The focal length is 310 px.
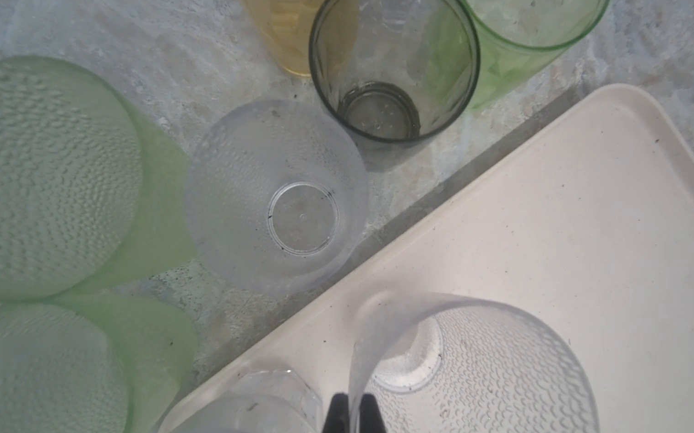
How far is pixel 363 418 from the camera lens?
0.08m

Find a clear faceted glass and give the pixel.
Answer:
[267, 427]

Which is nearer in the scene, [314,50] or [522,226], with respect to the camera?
[314,50]

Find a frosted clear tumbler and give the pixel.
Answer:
(278, 200)

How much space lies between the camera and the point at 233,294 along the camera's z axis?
19.9 cm

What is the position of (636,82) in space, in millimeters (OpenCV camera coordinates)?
(209, -90, 219)

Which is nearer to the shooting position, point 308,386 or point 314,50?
point 314,50

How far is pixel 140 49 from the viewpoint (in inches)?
8.55

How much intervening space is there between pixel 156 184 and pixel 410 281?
14.7 cm

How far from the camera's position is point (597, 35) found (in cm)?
22.2

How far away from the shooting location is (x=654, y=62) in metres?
0.22

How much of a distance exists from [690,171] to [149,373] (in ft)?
1.10

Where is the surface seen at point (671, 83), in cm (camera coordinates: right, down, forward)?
(23.5, -9.0, 21.9)

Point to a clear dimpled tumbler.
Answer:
(497, 403)

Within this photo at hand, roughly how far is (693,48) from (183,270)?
0.39m

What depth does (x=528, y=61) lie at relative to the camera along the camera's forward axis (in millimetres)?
142

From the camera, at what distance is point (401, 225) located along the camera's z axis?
8.06 inches

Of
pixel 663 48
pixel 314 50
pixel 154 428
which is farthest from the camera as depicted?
pixel 663 48

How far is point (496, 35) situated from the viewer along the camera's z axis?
0.14 meters

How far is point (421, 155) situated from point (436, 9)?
3.24 inches
